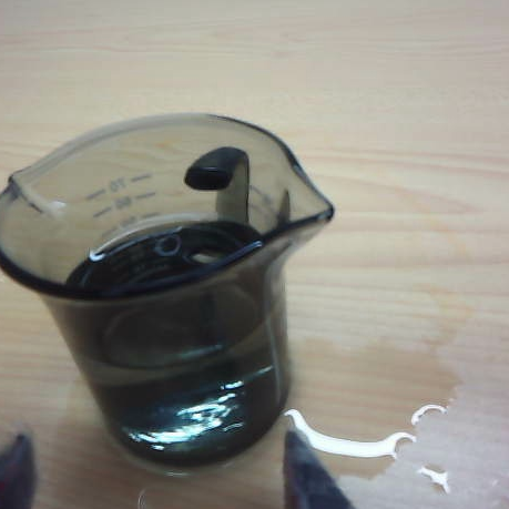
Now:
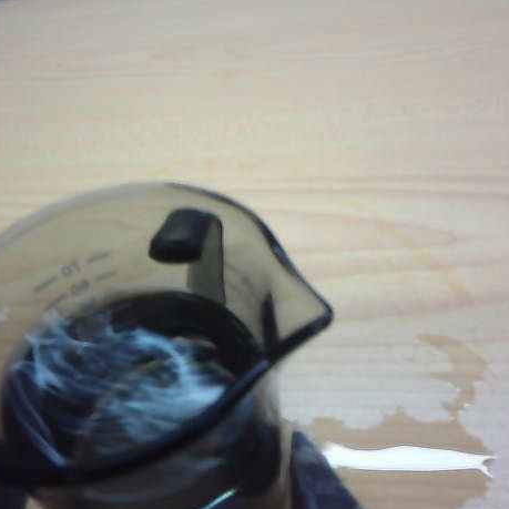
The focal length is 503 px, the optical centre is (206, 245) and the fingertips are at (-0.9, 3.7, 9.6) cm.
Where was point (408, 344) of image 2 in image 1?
[403, 290]
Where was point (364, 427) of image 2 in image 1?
[348, 349]
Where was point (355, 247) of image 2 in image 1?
[372, 209]
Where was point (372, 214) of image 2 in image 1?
[393, 183]
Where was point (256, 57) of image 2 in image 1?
[311, 41]
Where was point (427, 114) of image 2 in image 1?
[465, 102]
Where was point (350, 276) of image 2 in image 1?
[362, 232]
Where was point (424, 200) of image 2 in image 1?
[445, 174]
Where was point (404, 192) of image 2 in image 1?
[428, 166]
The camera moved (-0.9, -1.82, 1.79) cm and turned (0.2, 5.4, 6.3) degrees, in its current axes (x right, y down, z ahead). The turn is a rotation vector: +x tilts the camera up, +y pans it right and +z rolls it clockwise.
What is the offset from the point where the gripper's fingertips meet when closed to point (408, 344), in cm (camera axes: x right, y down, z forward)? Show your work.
Match in image 1: (403, 290)
Lens distortion: small
Corrected for the turn = (403, 290) rotated by (-0.2, -5.4, -6.3) degrees = (354, 272)
Parallax in y = 272 − 344 = -72 px
Pixels from centre = 272 − 245 = 27 px
Depth = (focal length × move down − pixels from centre × move ahead) / parallax = (503 × (-1.82) − 27 × 1.79) / (-72) = (-915.46 − 48.33) / (-72) = -963.79 / (-72) = 13.4 cm
Right of the camera = (x − centre x) × depth / focal length = (408 − 206) × 13.4 / 503 = 5.4 cm
Down from the camera = (y − centre y) × depth / focal length = (344 − 245) × 13.4 / 503 = 2.6 cm
Offset = (right, down, depth) − fingertips = (5.4, 2.6, 13.4) − (-0.9, 3.7, 9.6) = (6.3, -1.1, 3.8) cm
Between the fingers? no
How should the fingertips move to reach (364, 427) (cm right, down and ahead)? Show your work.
Match in image 1: (348, 349)
Lens distortion: small
Corrected for the turn = (348, 349) rotated by (-0.2, -5.4, -6.3) degrees = (308, 335)
Parallax in y = 335 − 427 = -92 px
Pixels from centre = 335 − 245 = 90 px
Depth = (focal length × move down − pixels from centre × move ahead) / parallax = (503 × (-1.82) − 90 × 1.79) / (-92) = (-915.46 − 161.1) / (-92) = -1076.56 / (-92) = 11.7 cm
Right of the camera = (x − centre x) × depth / focal length = (364 − 206) × 11.7 / 503 = 3.7 cm
Down from the camera = (y − centre y) × depth / focal length = (427 − 245) × 11.7 / 503 = 4.2 cm
Offset = (right, down, depth) − fingertips = (3.7, 4.2, 11.7) − (-0.9, 3.7, 9.6) = (4.6, 0.5, 2.1) cm
Between the fingers? no
